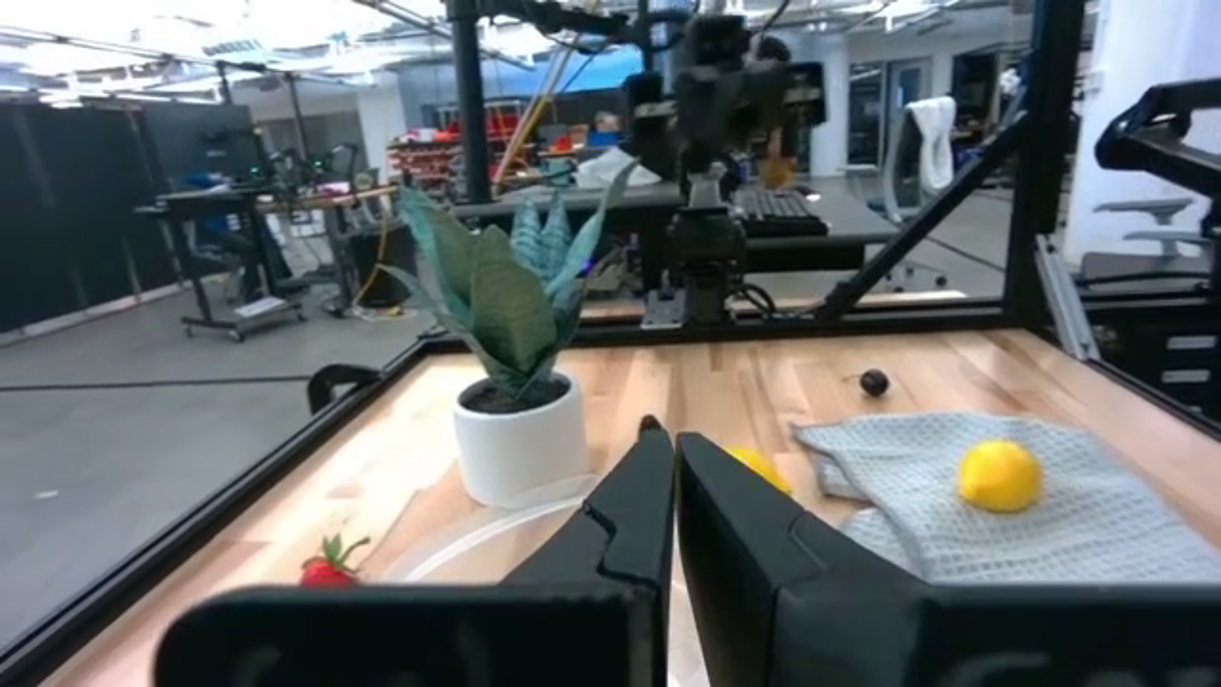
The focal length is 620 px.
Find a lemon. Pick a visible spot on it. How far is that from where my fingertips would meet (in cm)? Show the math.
Where the fingertips would meet: pixel (673, 458), depth ≈ 11.0 cm
Lemon: pixel (998, 470), depth ≈ 36.1 cm
Ahead = object depth - fingertip depth = 36.1 - 11.0 = 25.1 cm
Right of the fingertips ≈ 21.6 cm
Down from the fingertips ≈ 5.1 cm
Straight-line distance = √(ahead² + right² + down²) = √(25.1² + 21.6² + 5.1²) = 33.5 cm
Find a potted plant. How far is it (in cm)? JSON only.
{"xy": [510, 283], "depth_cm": 37.9}
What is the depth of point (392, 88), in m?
4.639
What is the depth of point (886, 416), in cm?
48.5
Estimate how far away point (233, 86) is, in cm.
452.4
